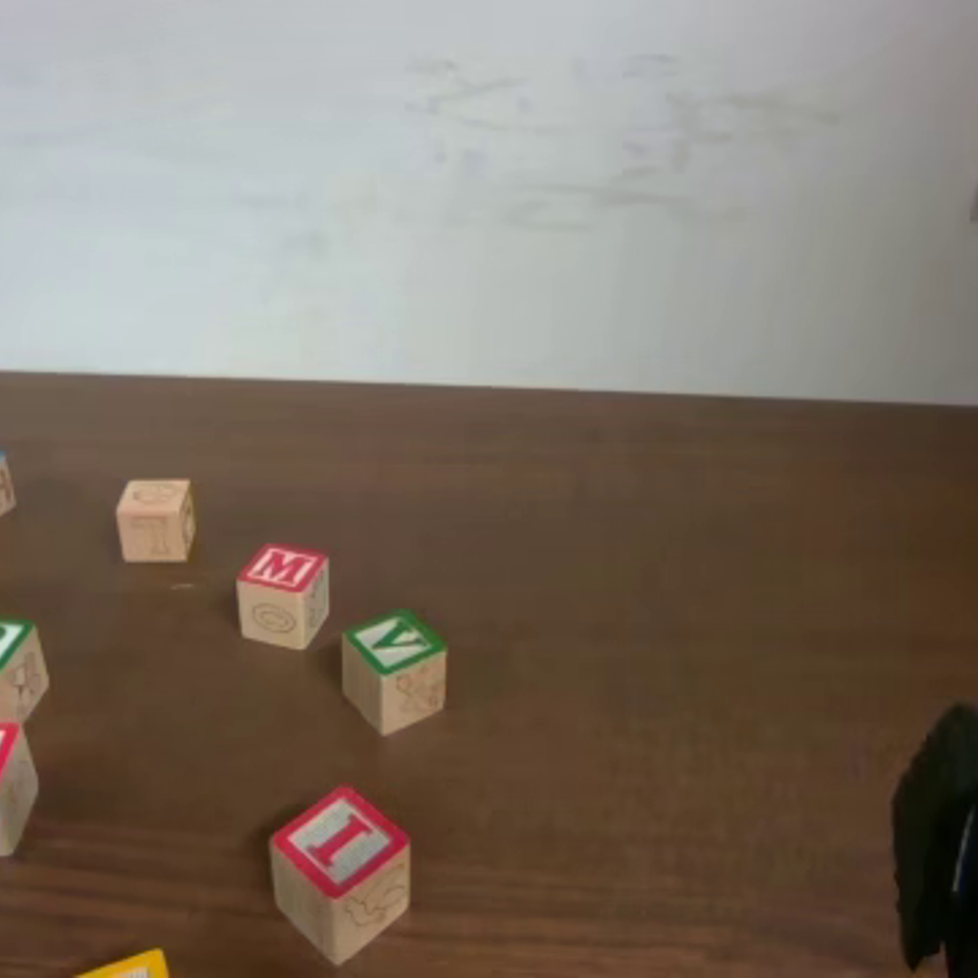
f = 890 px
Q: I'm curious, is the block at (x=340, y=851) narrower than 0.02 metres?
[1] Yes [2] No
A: [2] No
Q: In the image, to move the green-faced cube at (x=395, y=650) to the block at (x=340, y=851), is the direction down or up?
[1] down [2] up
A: [1] down
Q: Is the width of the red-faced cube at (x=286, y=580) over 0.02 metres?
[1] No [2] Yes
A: [2] Yes
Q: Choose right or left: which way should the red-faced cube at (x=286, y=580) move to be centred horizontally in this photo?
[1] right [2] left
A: [1] right
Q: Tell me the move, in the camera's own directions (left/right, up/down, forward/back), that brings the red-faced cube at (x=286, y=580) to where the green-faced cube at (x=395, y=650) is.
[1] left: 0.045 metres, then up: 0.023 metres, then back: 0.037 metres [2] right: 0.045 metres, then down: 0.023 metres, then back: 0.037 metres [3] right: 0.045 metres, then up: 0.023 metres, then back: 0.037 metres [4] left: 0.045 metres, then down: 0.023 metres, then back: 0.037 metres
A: [2] right: 0.045 metres, then down: 0.023 metres, then back: 0.037 metres
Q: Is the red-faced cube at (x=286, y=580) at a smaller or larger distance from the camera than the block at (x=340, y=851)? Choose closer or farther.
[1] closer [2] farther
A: [2] farther
